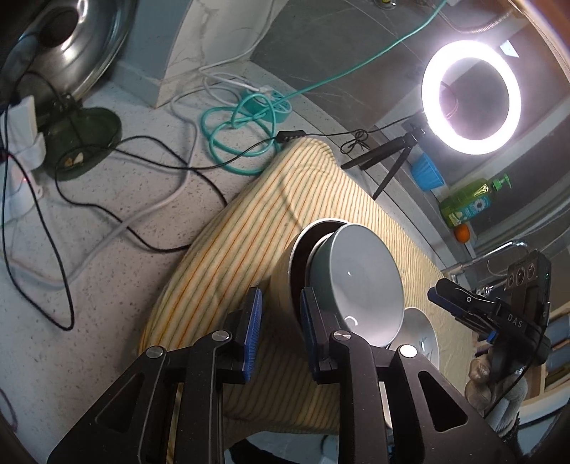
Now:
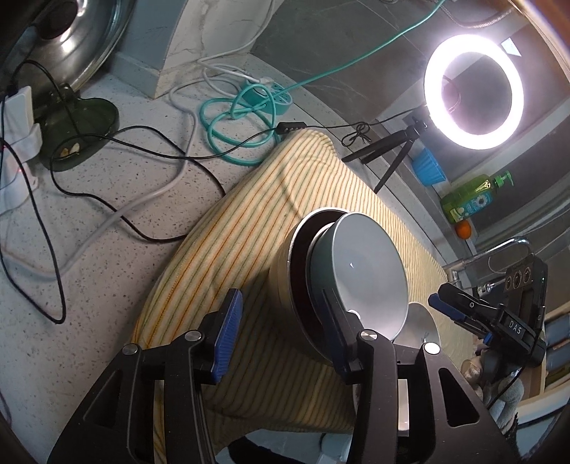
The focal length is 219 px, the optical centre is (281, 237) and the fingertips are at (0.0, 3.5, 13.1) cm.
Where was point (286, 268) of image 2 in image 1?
[286, 277]
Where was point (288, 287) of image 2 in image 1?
[289, 295]
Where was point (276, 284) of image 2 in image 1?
[277, 293]
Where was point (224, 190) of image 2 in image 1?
[226, 200]
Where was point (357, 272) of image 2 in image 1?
[354, 280]
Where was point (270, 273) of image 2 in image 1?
[271, 281]
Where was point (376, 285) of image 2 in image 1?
[372, 292]
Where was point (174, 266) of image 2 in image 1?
[179, 275]
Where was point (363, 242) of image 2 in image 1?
[360, 251]
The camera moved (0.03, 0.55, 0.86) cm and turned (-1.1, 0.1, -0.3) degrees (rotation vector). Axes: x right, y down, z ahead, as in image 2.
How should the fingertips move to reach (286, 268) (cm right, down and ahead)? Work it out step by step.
Match in image 1: (286, 277)
Lens distortion: small
With the camera's turn undone = (286, 277) rotated by (1.1, -0.1, 0.3) degrees = (285, 273)
Disparity in y = 273 - 268 = 5 px, too small to triangulate
Depth ≈ 14.6 cm
Right of the camera = (x - centre x) × depth / focal length = (286 - 281) × 14.6 / 219 = 0.3 cm
Down from the camera = (y - centre y) × depth / focal length = (268 - 237) × 14.6 / 219 = 2.1 cm
Offset = (right, down, depth) - fingertips = (0.3, 2.1, 14.6) - (0.0, 3.5, 13.1) = (0.3, -1.4, 1.5) cm
Would the fingertips close on that exact spot? no
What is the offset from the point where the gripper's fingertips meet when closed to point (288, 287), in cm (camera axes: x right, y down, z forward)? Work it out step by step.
Match in image 1: (289, 295)
Lens distortion: small
With the camera's turn undone = (289, 295) rotated by (1.1, -0.1, 0.3) degrees = (288, 291)
Disparity in y = 291 - 287 = 4 px, too small to triangulate
Depth ≈ 14.2 cm
Right of the camera = (x - centre x) × depth / focal length = (288 - 281) × 14.2 / 219 = 0.5 cm
Down from the camera = (y - centre y) × depth / focal length = (287 - 237) × 14.2 / 219 = 3.2 cm
Offset = (right, down, depth) - fingertips = (0.5, 3.2, 14.2) - (0.0, 3.5, 13.1) = (0.5, -0.3, 1.1) cm
Would the fingertips close on that exact spot? maybe
